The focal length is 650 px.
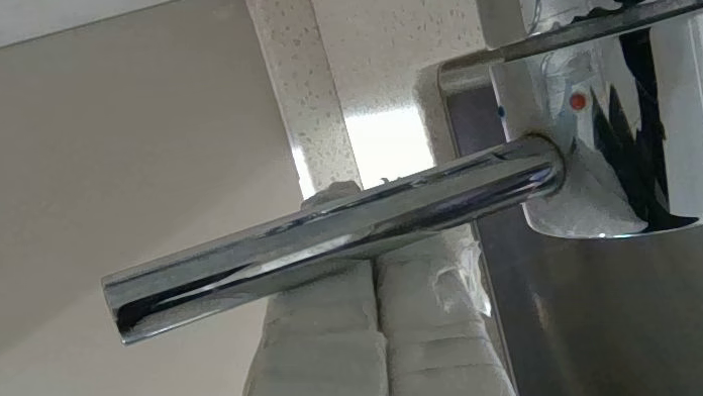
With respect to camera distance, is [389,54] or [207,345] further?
[207,345]

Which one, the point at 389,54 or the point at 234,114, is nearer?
the point at 389,54

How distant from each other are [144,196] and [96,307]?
95mm

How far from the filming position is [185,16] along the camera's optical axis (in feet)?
1.612

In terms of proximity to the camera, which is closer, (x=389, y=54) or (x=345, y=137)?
(x=389, y=54)

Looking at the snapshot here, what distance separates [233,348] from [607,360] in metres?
0.277

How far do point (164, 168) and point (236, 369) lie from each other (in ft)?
0.567

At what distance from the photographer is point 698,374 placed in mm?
429

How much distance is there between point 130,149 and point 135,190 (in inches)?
1.25

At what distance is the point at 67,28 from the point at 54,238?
0.155 meters

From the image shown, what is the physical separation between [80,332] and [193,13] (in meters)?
0.260

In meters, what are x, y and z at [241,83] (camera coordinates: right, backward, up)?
(-0.086, -0.504, 0.087)

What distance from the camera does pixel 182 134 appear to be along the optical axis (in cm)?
49.8

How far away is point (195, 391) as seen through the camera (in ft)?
1.679

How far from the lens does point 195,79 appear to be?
49.6 cm

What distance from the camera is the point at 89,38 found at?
479mm

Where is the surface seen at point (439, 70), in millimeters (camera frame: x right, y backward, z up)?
(44, -343, 65)

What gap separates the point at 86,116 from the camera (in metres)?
0.481

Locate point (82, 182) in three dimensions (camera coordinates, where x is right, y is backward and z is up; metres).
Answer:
(-0.205, -0.482, 0.012)

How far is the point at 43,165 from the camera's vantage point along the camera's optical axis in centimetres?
47.6

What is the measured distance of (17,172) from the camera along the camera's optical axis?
0.471m
